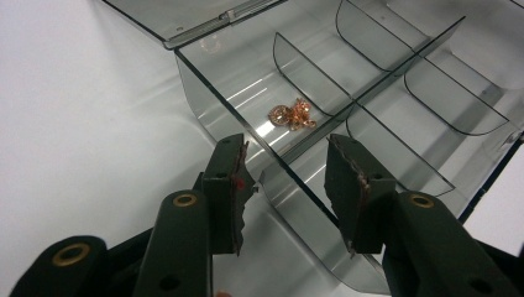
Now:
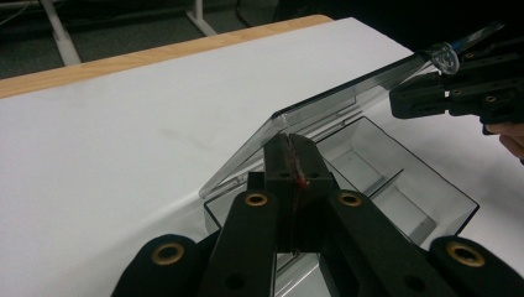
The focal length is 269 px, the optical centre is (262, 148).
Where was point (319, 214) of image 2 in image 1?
on the gripper
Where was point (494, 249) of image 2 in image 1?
out of view
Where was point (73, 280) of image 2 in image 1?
[1, 181]
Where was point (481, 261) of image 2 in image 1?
on the gripper
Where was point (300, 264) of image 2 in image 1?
[326, 145]
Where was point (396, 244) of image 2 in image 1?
on the gripper
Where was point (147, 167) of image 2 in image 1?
[98, 35]
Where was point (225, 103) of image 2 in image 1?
out of view
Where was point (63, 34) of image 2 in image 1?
out of view
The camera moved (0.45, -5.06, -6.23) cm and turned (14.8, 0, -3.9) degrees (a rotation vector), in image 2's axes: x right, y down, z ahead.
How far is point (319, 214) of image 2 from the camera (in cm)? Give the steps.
In image 1: it moves with the camera, so can't triangulate
Depth: about 8.0 cm
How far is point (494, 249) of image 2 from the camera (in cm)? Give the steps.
In image 1: out of view, so can't triangulate
Depth: about 24.3 cm
